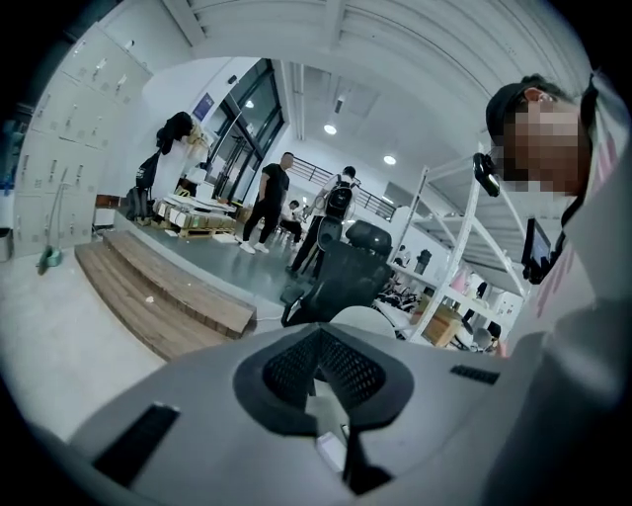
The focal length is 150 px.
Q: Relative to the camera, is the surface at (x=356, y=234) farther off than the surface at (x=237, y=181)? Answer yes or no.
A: no
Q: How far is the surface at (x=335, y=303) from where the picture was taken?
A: about 1.02 metres
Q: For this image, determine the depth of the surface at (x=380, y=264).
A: about 1.02 metres
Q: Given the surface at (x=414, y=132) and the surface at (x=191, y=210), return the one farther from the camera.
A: the surface at (x=414, y=132)
